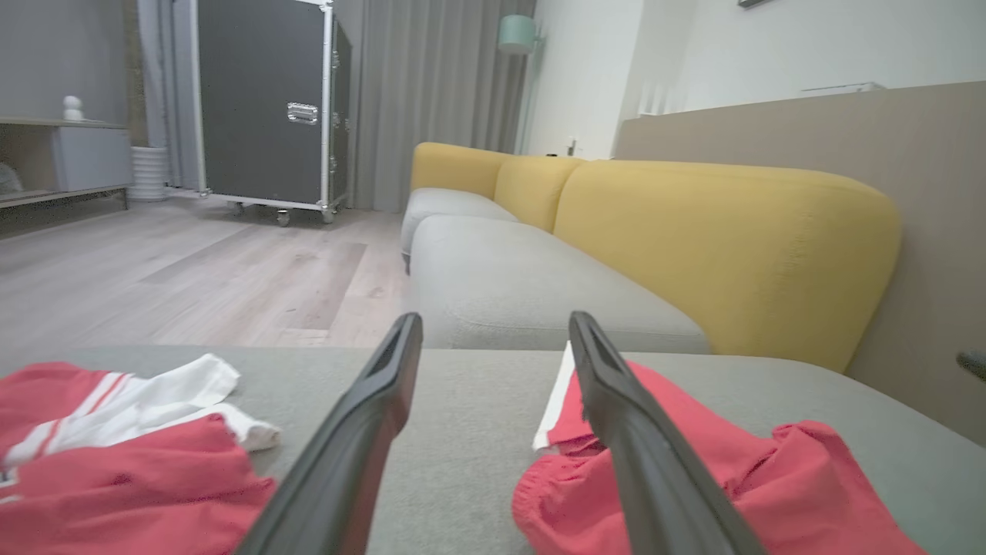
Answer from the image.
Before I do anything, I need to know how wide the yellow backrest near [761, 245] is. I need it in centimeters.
40.9 centimeters wide.

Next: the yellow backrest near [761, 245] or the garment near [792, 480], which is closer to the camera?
Pretty sure it's the garment.

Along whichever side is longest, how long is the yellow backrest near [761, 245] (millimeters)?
Roughly 1102 millimeters at its longest.

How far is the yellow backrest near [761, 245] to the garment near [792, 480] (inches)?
They're about 24.5 inches apart.

